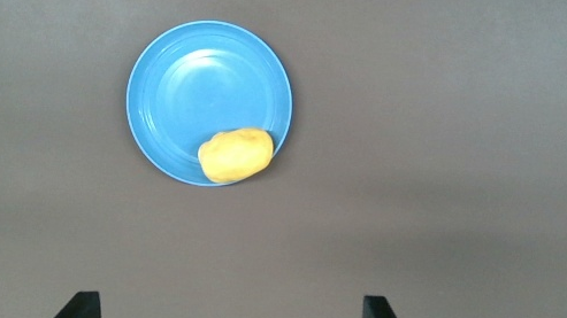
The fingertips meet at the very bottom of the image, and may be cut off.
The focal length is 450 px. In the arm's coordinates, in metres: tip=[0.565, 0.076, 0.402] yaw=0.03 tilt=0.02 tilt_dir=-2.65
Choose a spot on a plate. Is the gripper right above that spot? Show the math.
Plate: pixel (194, 94)
Going straight down, the gripper lands at: (257, 155)
Gap right in the image: about -0.078 m
Gap up in the image: about 0.070 m
Image right, in the arm's axes = (cos(yaw), sin(yaw)) = (cos(0.03), sin(0.03)) = (1.000, 0.030)
Image up, in the arm's axes = (-sin(yaw), cos(yaw)) = (-0.030, 1.000)
Move = gap right * image right + gap up * image up = -0.078 * (1.000, 0.030) + 0.070 * (-0.030, 1.000) = (-0.080, 0.068) m
Goal = tip + move = (0.565, 0.076) + (-0.080, 0.068) = (0.485, 0.144) m
Length of the move = sqrt((-0.080)^2 + 0.068^2) = 0.105 m
Lined up (within 0.02 m)? 0.105 >= 0.02, so no
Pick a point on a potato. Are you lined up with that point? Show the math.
Potato: pixel (236, 155)
Going straight down, the gripper lands at: (257, 155)
Gap right in the image: about -0.024 m
Gap up in the image: about 0.001 m
Image right, in the arm's axes = (cos(yaw), sin(yaw)) = (cos(0.03), sin(0.03)) = (1.000, 0.030)
Image up, in the arm's axes = (-sin(yaw), cos(yaw)) = (-0.030, 1.000)
Move = gap right * image right + gap up * image up = -0.024 * (1.000, 0.030) + 0.001 * (-0.030, 1.000) = (-0.024, 0.000) m
Goal = tip + move = (0.565, 0.076) + (-0.024, 0.000) = (0.541, 0.076) m
Length of the move = sqrt((-0.024)^2 + 0.000^2) = 0.024 m
Lined up (within 0.02 m)? 0.024 >= 0.02, so no
